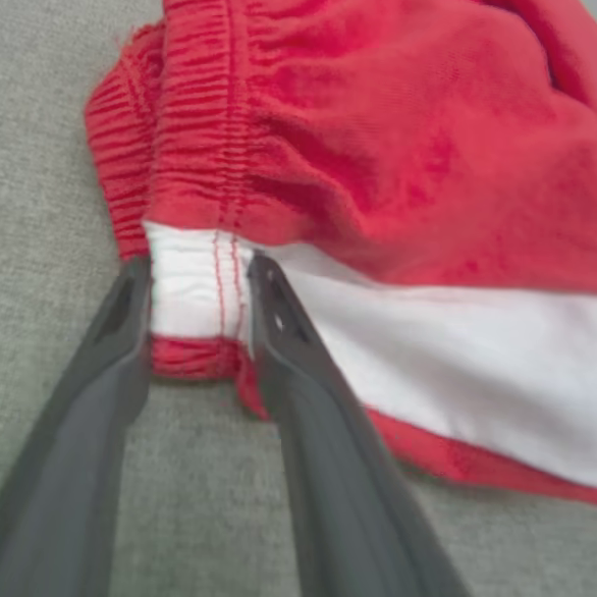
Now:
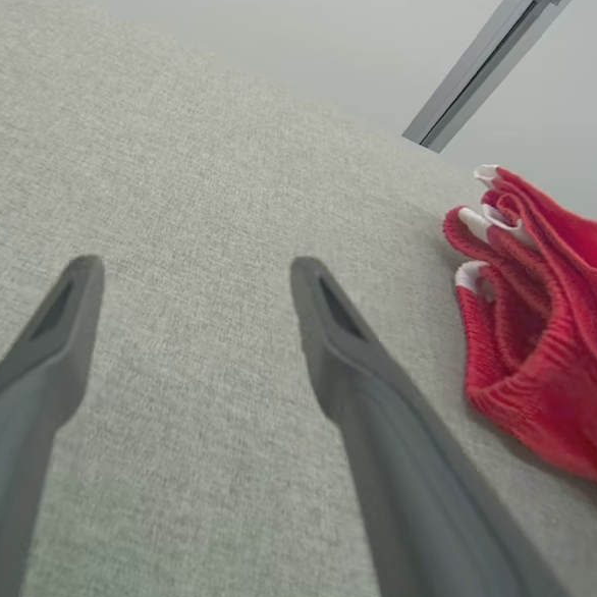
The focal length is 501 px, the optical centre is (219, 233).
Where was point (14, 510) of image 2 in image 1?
on the gripper
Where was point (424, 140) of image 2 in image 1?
out of view
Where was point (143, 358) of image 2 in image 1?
out of view
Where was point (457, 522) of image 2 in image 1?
on the gripper
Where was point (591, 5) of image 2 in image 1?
out of view
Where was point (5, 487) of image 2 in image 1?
on the gripper
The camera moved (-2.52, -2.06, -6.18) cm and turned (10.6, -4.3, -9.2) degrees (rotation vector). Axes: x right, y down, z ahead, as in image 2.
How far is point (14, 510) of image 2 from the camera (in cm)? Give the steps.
Same point in image 1: it moves with the camera, so can't triangulate
Depth by eye ~ 6.4 cm
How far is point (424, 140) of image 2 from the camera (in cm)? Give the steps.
Same point in image 1: out of view, so can't triangulate
Depth by eye ~ 71.1 cm
